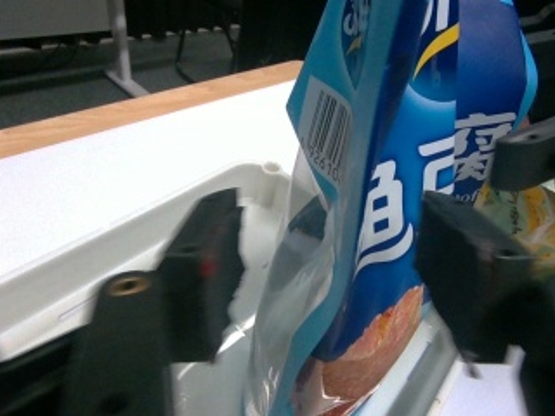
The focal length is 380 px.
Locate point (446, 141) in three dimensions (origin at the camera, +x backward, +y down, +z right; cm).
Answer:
(-12.0, -2.2, 5.5)

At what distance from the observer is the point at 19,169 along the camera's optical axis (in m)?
0.317

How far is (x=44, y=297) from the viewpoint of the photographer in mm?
217

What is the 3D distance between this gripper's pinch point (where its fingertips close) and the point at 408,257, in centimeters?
3.6

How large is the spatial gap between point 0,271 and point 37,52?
2051 mm

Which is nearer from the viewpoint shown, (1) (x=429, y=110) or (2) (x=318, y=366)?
(1) (x=429, y=110)

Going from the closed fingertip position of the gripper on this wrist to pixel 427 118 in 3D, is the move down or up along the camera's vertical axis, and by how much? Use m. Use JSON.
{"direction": "up", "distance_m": 0.035}

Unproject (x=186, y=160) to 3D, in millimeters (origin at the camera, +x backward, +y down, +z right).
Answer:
(-364, -46, -86)

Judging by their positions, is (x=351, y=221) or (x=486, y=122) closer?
(x=351, y=221)

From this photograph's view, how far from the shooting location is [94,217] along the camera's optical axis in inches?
11.46

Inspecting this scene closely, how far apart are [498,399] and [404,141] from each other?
20.3 centimetres

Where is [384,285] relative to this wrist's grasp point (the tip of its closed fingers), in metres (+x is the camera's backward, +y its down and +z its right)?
(-0.015, 0.019, 0.022)

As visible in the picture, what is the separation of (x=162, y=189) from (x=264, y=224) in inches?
3.74

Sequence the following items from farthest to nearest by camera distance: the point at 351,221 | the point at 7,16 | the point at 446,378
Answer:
1. the point at 7,16
2. the point at 446,378
3. the point at 351,221

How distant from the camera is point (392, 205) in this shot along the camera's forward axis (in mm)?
115

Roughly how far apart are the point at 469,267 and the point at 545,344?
0.74 inches

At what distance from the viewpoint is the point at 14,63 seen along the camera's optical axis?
69.16 inches

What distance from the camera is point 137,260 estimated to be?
0.852ft

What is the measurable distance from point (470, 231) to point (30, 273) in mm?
213

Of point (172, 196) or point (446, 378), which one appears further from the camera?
point (172, 196)

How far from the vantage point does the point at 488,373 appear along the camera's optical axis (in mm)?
237

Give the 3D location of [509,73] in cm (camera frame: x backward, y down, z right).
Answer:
(-12.9, -4.8, 8.2)

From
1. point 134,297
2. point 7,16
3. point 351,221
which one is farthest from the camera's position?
point 7,16

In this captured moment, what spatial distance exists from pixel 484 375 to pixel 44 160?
377 millimetres

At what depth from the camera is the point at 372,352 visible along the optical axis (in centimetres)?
14.1

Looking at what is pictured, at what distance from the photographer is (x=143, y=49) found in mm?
2128

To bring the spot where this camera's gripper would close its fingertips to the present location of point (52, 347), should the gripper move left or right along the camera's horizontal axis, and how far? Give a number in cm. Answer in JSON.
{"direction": "left", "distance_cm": 5.3}
